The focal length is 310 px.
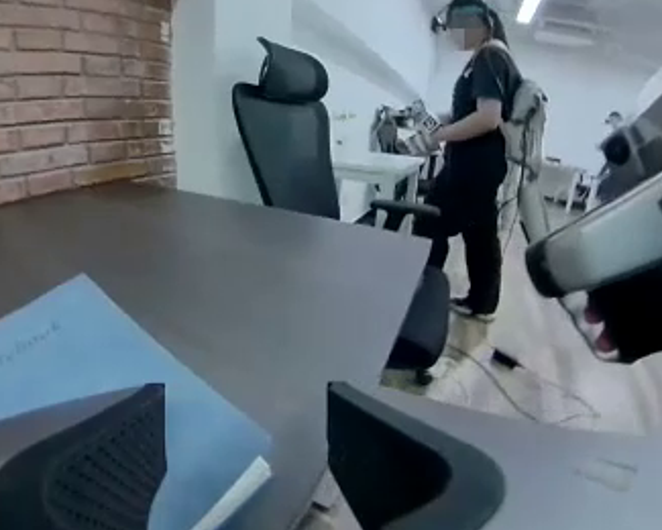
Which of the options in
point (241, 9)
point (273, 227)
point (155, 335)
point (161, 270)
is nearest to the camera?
point (155, 335)

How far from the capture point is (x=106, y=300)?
7.07 inches

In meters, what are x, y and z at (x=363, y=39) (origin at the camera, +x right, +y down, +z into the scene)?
(0.282, -1.437, 1.744)

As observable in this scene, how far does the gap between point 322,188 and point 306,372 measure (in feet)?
2.893

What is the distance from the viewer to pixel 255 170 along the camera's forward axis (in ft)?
2.360

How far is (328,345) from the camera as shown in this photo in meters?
0.235

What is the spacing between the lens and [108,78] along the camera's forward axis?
1.905 feet

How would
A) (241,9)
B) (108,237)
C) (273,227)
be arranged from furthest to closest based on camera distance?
(241,9)
(273,227)
(108,237)

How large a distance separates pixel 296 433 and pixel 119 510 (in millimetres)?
114

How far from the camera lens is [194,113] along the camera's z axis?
2.568ft

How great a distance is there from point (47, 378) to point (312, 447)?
5.98 inches

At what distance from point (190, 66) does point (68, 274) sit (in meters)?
0.778

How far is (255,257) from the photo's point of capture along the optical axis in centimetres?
35.7

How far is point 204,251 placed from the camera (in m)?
0.354

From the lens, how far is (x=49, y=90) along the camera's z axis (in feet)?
1.474

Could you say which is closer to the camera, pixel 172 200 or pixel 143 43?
pixel 172 200

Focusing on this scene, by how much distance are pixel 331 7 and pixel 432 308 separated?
1502 mm

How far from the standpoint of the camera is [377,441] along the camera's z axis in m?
0.072

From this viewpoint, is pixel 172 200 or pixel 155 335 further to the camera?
pixel 172 200

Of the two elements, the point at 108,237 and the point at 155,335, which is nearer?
the point at 155,335

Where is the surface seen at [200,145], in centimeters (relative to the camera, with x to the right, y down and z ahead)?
(-38.0, -36.3, 82.0)

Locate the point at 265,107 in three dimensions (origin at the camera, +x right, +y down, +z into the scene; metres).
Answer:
(-0.158, -0.422, 0.743)

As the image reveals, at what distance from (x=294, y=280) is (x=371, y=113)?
2753 millimetres
